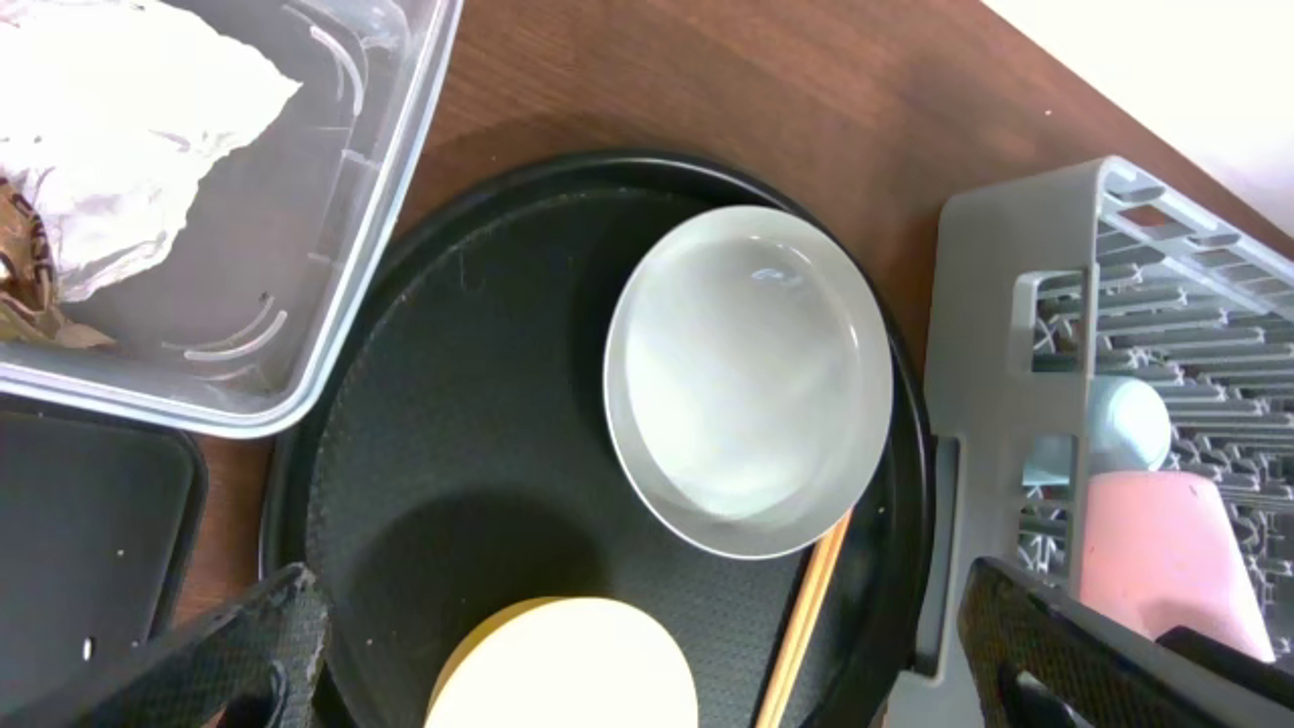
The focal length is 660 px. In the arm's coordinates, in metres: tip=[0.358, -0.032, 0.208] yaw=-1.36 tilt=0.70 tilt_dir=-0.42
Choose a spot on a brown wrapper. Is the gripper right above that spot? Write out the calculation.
Brown wrapper: at (33, 322)
Spot straight below the gripper: (427, 480)
Error right in the picture ≈ -0.128 m
Error up in the picture ≈ 0.056 m
Picture right, in the arm's axes = (cos(yaw), sin(yaw)) = (cos(-1.36), sin(-1.36)) = (0.209, -0.978)
Picture up, in the arm's axes = (-sin(yaw), cos(yaw)) = (0.978, 0.209)
Move = error right × picture right + error up × picture up = -0.128 × (0.209, -0.978) + 0.056 × (0.978, 0.209) = (0.028, 0.137) m
Target = tip + move = (0.358, -0.032) + (0.028, 0.137) = (0.386, 0.105) m
Length of the move = √(0.028² + 0.137²) = 0.140 m
Lined up (within 0.02 m)? 0.140 ≥ 0.02, so no
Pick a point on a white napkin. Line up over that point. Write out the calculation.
White napkin: at (142, 94)
Spot straight below the gripper: (427, 480)
Error right in the picture ≈ -0.105 m
Error up in the picture ≈ 0.137 m
Picture right, in the arm's axes = (cos(yaw), sin(yaw)) = (cos(-1.36), sin(-1.36)) = (0.209, -0.978)
Picture up, in the arm's axes = (-sin(yaw), cos(yaw)) = (0.978, 0.209)
Move = error right × picture right + error up × picture up = -0.105 × (0.209, -0.978) + 0.137 × (0.978, 0.209) = (0.112, 0.131) m
Target = tip + move = (0.358, -0.032) + (0.112, 0.131) = (0.470, 0.099) m
Length of the move = √(0.112² + 0.131²) = 0.172 m
Lined up before moving (within 0.02 m)? 0.172 ≥ 0.02, so no
